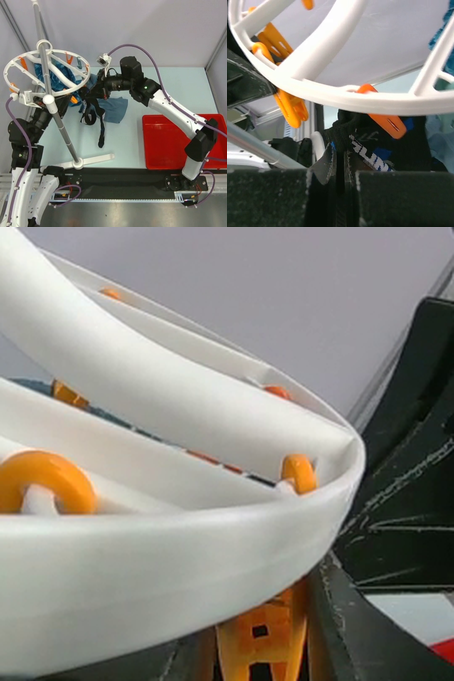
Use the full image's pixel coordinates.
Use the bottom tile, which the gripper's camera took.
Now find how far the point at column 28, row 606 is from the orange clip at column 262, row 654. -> About 6.0 centimetres.
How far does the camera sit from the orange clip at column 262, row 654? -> About 12.8 centimetres.
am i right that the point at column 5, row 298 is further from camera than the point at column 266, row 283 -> No.
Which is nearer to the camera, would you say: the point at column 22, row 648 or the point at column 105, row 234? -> The point at column 22, row 648.
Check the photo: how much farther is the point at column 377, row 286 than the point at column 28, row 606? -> About 86.6 centimetres.
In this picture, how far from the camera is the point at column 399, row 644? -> About 8.6 centimetres.
